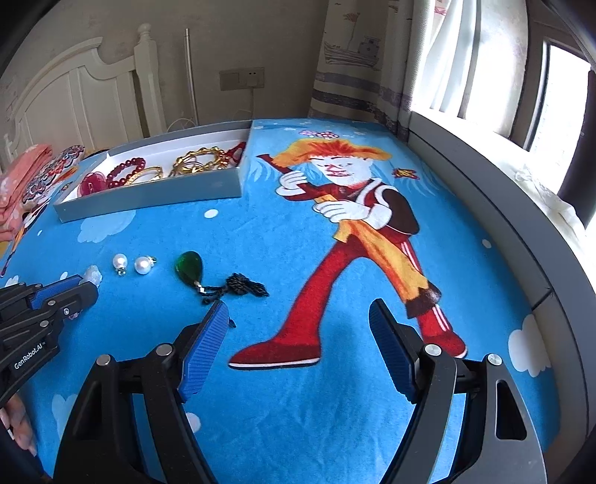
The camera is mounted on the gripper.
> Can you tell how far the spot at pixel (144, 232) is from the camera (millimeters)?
183 mm
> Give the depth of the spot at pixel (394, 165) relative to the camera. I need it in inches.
11.1 in
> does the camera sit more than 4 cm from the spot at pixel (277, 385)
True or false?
True
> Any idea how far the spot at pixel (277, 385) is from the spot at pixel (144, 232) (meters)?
0.179 m
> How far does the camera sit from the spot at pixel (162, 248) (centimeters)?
17.1 cm
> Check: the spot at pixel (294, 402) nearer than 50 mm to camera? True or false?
False
